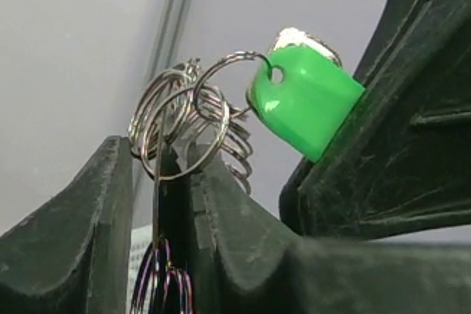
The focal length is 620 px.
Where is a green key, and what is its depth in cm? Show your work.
Location: (301, 100)
Endpoints: (261, 67), (343, 121)
Size in the image = sqrt((343 - 261)**2 + (121 - 67)**2) = 98 px
Real size ~ 2.2 cm
Depth = focal length * real size / size in the image = 620 * 2.2 / 98 = 13.9 cm
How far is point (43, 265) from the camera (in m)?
0.076
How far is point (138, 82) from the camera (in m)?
1.039
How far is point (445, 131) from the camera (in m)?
0.143
